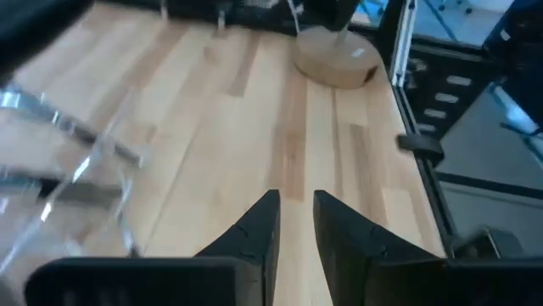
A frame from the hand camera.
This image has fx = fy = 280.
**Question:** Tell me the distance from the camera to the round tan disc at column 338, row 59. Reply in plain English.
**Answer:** The picture puts the round tan disc at column 338, row 59 at a depth of 43.6 cm.

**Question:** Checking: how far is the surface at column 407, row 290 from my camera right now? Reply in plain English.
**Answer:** The surface at column 407, row 290 is at a depth of 4.6 cm.

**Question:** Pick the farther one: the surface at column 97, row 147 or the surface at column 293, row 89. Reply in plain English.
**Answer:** From the camera's viewpoint, the farther of the surface at column 97, row 147 and the surface at column 293, row 89 is the surface at column 293, row 89.

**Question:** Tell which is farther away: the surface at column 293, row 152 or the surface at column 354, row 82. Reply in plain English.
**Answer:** Of the surface at column 293, row 152 and the surface at column 354, row 82, the one with the larger depth is the surface at column 354, row 82.

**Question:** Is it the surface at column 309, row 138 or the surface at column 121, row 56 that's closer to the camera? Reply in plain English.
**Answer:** Between the surface at column 309, row 138 and the surface at column 121, row 56, the lens is nearest to the surface at column 309, row 138.

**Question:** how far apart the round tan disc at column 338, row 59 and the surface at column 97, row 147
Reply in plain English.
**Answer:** The round tan disc at column 338, row 59 and the surface at column 97, row 147 are 35.6 cm apart.

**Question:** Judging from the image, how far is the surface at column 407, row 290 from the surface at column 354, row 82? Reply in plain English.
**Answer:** Between the surface at column 407, row 290 and the surface at column 354, row 82, the distance is 42.8 cm.

